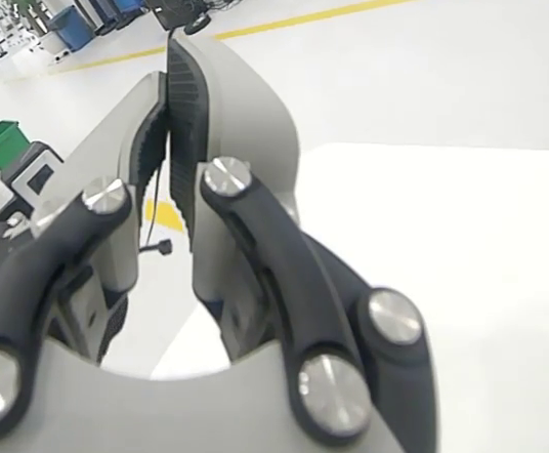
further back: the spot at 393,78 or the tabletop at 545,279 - the spot at 393,78
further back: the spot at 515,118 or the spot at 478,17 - the spot at 478,17
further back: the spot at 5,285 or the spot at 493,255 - the spot at 493,255
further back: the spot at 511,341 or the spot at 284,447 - the spot at 511,341
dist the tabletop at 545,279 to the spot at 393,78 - 1.586 metres
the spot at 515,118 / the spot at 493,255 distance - 1.222 metres
